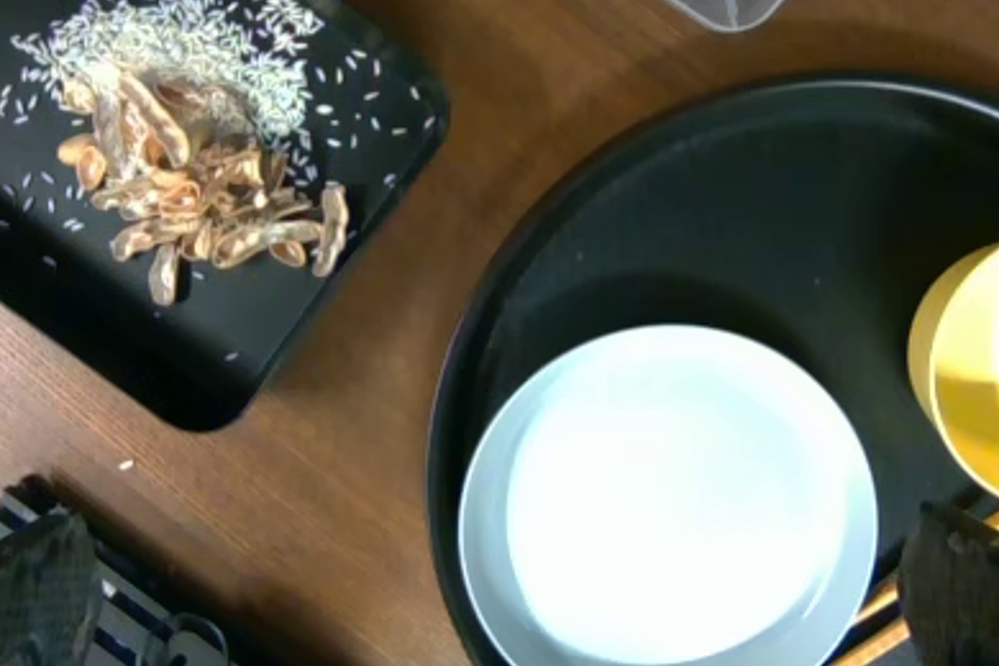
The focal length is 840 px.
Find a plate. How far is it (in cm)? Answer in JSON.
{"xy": [672, 513], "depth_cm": 38.9}
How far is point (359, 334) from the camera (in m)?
0.389
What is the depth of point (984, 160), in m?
0.376
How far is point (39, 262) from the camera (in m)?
0.386
